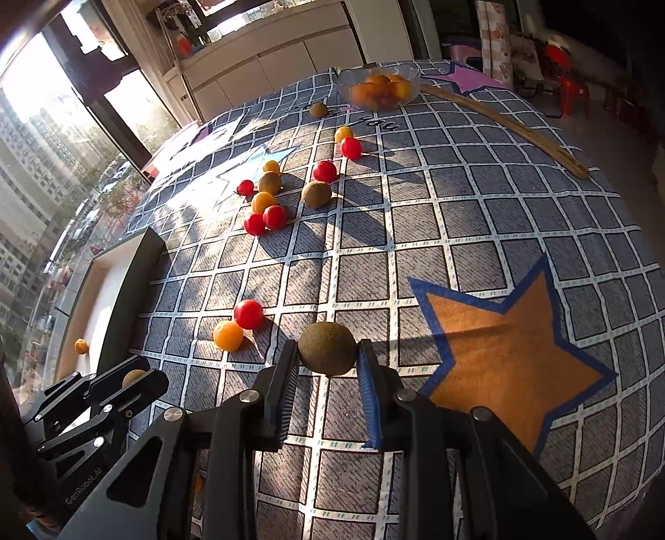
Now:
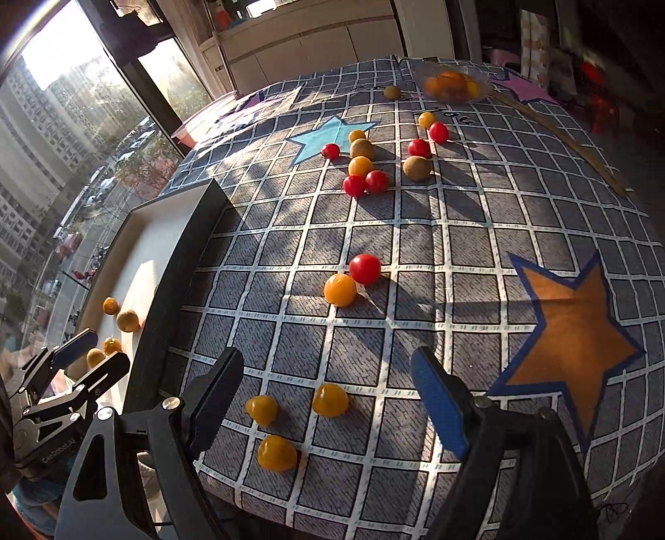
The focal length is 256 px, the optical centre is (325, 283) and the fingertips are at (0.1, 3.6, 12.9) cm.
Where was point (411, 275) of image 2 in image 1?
[292, 317]
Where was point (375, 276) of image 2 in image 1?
[255, 321]
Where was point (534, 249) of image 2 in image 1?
[447, 268]
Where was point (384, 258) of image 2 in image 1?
[271, 300]
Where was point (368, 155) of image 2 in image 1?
[271, 188]
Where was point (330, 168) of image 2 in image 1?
[243, 206]
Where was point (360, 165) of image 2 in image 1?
[261, 201]
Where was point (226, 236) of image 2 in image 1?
[158, 283]
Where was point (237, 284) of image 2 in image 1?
[162, 329]
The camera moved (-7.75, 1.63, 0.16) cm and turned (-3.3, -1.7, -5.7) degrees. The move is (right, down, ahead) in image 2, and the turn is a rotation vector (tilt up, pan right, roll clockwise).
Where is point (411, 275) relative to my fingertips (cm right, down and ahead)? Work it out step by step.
In image 1: (292, 317)
Lens distortion: small
Without the rotation = (292, 317) rotated by (3.3, 1.7, 5.7) degrees = (297, 299)
Disparity in x = 297 - 411 = -114 px
Pixels from centre = 297 - 325 = -28 px
Depth = (focal length × move right - pixels from centre × move ahead) / disparity = (256 × (-7.75) - (-28) × 0.16) / (-114) = (-1984 - (-4.48)) / (-114) = -1979.52 / (-114) = 17.4 cm
Right of the camera ≈ 6.0 cm
Down from the camera ≈ -0.6 cm
Offset = (right, down, depth) - fingertips = (6.0, -0.6, 17.4) - (0.1, 3.6, 12.9) = (5.9, -4.2, 4.5) cm
Would the fingertips close on that exact spot? no
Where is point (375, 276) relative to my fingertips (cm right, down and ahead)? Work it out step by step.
In image 1: (255, 321)
Lens distortion: small
Without the rotation = (255, 321) rotated by (3.3, 1.7, 5.7) degrees = (261, 299)
Disparity in x = 261 - 375 = -114 px
Pixels from centre = 261 - 325 = -64 px
Depth = (focal length × move right - pixels from centre × move ahead) / disparity = (256 × (-7.75) - (-64) × 0.16) / (-114) = (-1984 - (-10.24)) / (-114) = -1973.76 / (-114) = 17.3 cm
Right of the camera = (x - centre x) × depth / focal length = (375 - 325) × 17.3 / 256 = 3.4 cm
Down from the camera = (y - centre y) × depth / focal length = (276 - 283) × 17.3 / 256 = -0.5 cm
Offset = (right, down, depth) - fingertips = (3.4, -0.5, 17.3) - (0.1, 3.6, 12.9) = (3.3, -4.1, 4.4) cm
Would the fingertips close on that exact spot? no
